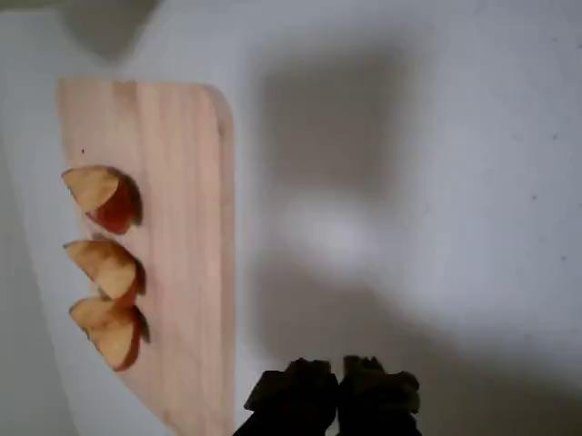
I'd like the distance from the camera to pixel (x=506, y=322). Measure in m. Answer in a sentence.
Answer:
The distance from the camera to pixel (x=506, y=322) is 0.087 meters.
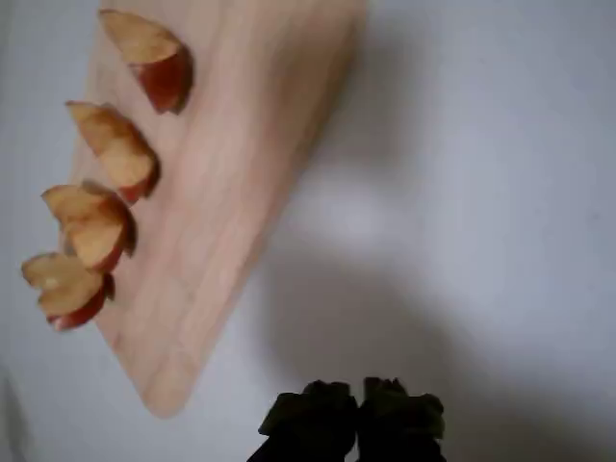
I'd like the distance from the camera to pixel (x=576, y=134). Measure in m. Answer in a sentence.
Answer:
The distance from the camera to pixel (x=576, y=134) is 0.078 meters.
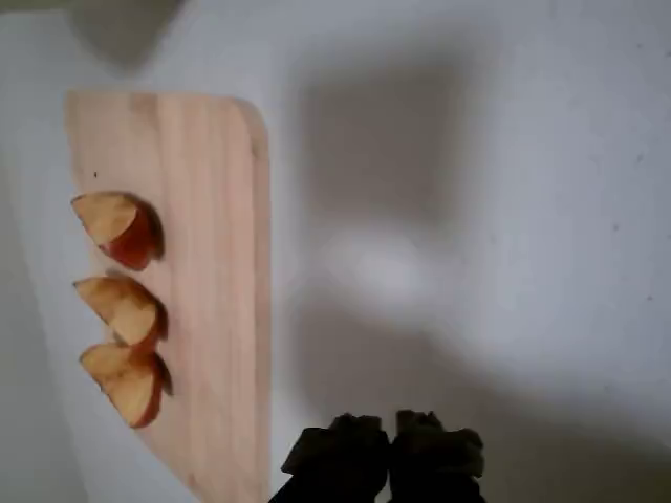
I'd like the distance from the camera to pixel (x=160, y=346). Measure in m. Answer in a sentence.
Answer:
The distance from the camera to pixel (x=160, y=346) is 0.216 meters.
